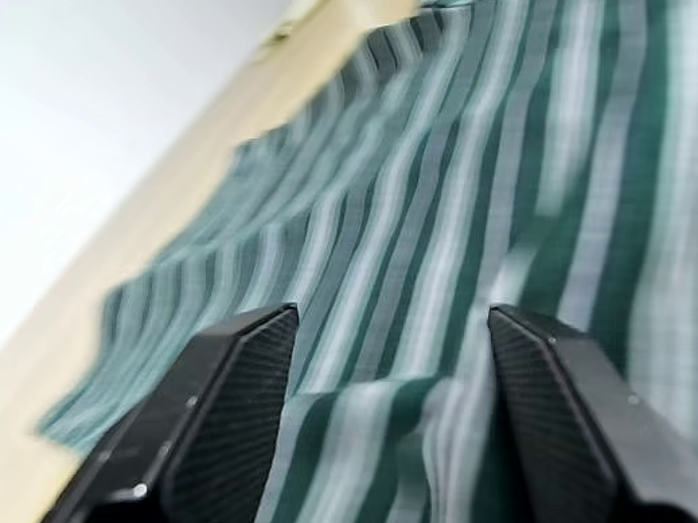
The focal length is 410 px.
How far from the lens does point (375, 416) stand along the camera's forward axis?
0.105 m

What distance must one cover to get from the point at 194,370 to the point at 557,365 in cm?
5.8

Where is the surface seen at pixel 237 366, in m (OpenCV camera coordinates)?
(-0.018, 0.018, 0.070)

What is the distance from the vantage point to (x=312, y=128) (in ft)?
1.057

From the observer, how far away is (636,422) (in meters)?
0.053

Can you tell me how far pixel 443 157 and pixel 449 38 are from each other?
12.0 centimetres

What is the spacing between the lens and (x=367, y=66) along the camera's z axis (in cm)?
29.9

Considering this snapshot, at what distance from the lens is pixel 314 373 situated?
0.474ft

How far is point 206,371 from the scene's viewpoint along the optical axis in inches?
2.59

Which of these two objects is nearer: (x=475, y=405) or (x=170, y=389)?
(x=170, y=389)

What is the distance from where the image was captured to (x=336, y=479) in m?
0.102

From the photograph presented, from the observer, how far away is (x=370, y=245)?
6.63 inches

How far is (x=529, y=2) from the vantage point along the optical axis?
7.76 inches

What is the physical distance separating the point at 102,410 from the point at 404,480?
0.238 m

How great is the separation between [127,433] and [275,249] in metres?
0.172

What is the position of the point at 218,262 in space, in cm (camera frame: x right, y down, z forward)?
(-8.2, 0.1, 26.7)

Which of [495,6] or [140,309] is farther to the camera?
[140,309]

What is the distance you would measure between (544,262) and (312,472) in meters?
0.081

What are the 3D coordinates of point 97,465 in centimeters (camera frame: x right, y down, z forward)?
(-3.3, 2.7, 5.6)

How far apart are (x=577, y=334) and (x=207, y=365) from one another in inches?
2.53

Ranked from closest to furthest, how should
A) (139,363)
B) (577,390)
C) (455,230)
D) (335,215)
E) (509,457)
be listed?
(577,390)
(509,457)
(455,230)
(335,215)
(139,363)

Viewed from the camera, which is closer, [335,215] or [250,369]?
[250,369]

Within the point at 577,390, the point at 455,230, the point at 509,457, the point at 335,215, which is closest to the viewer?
the point at 577,390
